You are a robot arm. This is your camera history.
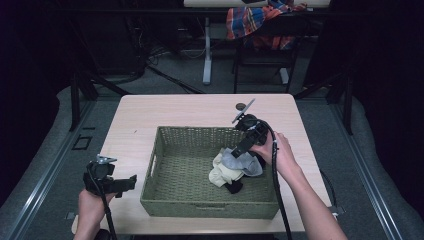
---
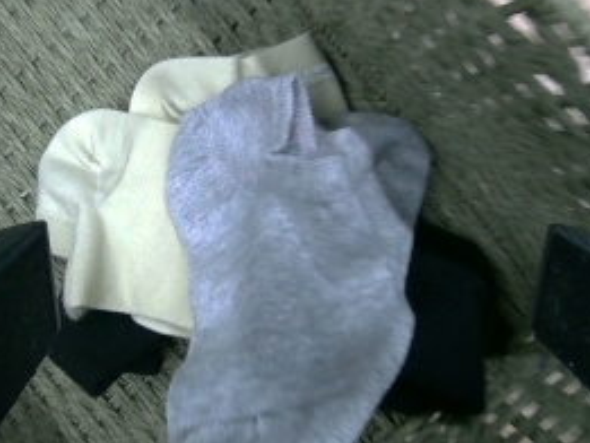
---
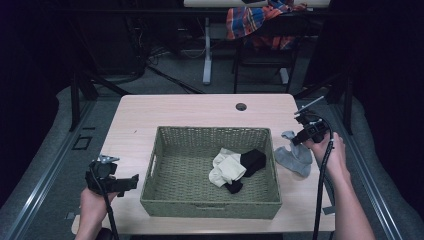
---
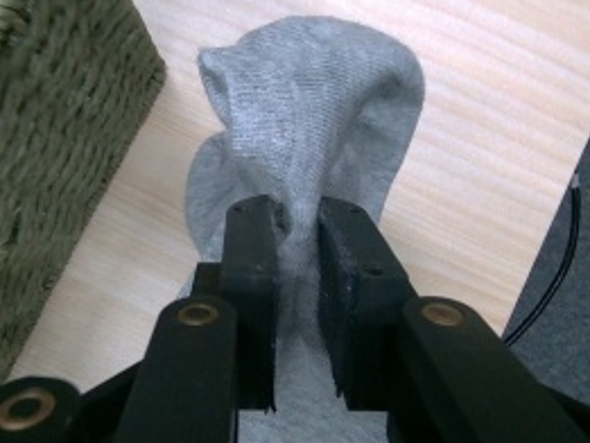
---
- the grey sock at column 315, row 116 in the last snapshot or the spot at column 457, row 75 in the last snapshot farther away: The spot at column 457, row 75 in the last snapshot.
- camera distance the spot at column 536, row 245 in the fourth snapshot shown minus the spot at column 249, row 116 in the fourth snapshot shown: 142 mm.
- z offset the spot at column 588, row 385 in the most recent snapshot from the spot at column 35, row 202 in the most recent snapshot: 824 mm.
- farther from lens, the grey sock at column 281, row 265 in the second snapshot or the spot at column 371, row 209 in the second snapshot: The spot at column 371, row 209 in the second snapshot.
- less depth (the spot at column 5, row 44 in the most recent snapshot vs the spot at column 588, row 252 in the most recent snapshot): The spot at column 5, row 44 in the most recent snapshot.
